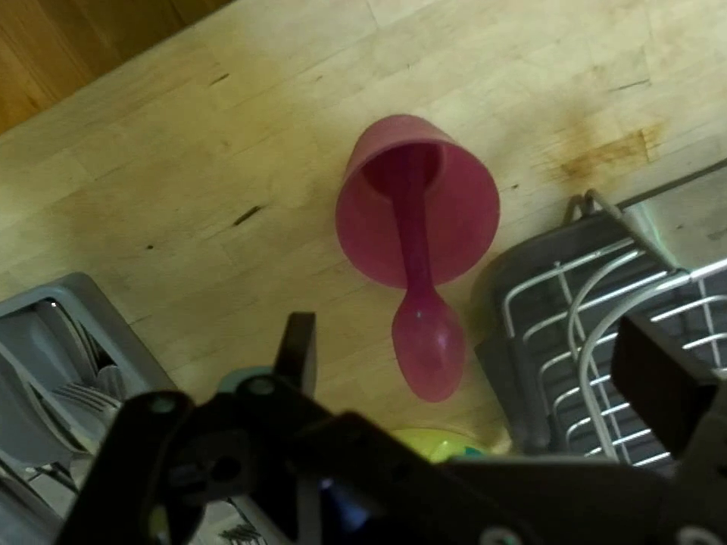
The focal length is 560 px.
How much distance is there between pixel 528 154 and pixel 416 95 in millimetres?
77

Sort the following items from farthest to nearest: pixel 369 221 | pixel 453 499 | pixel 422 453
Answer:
pixel 422 453, pixel 369 221, pixel 453 499

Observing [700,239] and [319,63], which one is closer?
[700,239]

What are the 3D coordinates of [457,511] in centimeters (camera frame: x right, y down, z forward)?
(1.2, 3.2, 7.3)

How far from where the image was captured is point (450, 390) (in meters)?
0.248

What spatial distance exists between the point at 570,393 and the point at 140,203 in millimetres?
298

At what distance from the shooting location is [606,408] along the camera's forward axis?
0.367m

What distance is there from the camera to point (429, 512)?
74mm

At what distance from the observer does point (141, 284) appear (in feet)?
1.197

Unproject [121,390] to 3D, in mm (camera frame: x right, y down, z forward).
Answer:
(-166, 81, 379)

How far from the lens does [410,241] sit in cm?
28.0

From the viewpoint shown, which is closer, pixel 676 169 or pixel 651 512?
pixel 651 512

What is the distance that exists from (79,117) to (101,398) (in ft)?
0.594

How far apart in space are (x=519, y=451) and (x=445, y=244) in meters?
0.256

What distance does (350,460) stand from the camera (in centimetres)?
8.7

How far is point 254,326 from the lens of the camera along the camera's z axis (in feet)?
1.266

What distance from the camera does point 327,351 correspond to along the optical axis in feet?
1.313

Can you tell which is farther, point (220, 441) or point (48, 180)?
point (48, 180)

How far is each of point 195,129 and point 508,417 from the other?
11.69 inches

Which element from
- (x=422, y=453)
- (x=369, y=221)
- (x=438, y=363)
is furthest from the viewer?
(x=422, y=453)

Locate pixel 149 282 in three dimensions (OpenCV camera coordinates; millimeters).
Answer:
(-141, 7, 364)

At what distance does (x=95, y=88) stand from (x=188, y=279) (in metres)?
0.126

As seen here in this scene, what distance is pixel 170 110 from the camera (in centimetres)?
30.9
